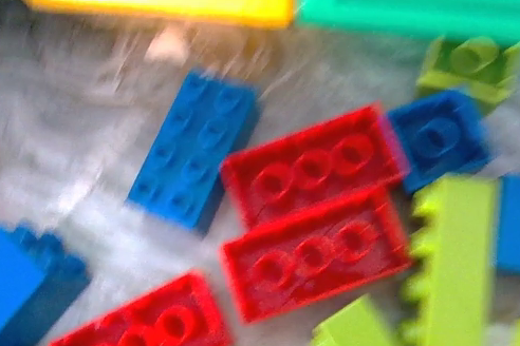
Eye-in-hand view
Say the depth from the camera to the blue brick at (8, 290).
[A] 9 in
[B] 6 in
B
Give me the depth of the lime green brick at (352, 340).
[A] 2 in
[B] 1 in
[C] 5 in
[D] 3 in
C
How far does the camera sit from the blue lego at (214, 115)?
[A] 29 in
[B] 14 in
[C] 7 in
C
